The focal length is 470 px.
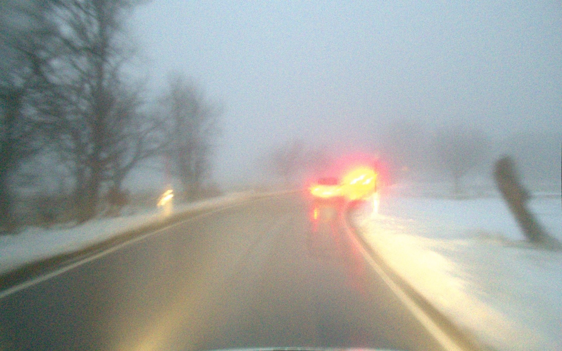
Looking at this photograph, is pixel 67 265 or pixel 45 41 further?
pixel 45 41

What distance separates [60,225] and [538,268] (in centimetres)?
1397

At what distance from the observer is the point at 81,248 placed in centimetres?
963

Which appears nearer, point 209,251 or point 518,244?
point 209,251

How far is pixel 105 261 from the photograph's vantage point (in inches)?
317

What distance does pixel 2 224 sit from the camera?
15.3m

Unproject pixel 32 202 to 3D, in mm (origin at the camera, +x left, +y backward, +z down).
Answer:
(8881, -16592, 1007)

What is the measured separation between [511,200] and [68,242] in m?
9.48

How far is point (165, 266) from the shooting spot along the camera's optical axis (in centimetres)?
777

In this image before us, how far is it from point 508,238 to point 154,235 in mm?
8213

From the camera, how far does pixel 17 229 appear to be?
1484 centimetres

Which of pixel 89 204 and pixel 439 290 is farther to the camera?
pixel 89 204

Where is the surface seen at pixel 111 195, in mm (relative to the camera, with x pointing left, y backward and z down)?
(6582, -17860, 823)

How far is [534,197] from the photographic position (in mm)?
10174

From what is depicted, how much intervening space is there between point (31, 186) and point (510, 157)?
1576cm

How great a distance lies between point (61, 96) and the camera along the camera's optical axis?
34.3 feet

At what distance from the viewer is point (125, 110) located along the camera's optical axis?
1578 cm

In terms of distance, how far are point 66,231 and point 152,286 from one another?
8395mm

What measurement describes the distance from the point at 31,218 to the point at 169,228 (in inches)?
233

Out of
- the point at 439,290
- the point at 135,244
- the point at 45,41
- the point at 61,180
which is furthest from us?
the point at 61,180

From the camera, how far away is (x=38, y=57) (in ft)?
33.4

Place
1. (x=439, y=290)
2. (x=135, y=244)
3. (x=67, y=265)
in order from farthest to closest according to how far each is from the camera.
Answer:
(x=135, y=244)
(x=67, y=265)
(x=439, y=290)

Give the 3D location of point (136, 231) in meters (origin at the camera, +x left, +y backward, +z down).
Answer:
(3.79, -12.01, 1.43)
